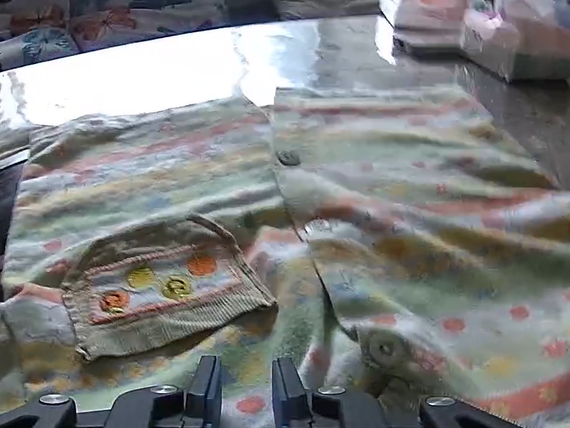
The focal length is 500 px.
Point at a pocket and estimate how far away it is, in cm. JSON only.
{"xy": [143, 289], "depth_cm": 21.5}
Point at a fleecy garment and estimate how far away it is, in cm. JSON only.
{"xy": [416, 258], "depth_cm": 21.8}
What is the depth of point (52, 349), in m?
0.18
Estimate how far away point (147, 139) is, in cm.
33.1
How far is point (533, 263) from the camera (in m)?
0.21
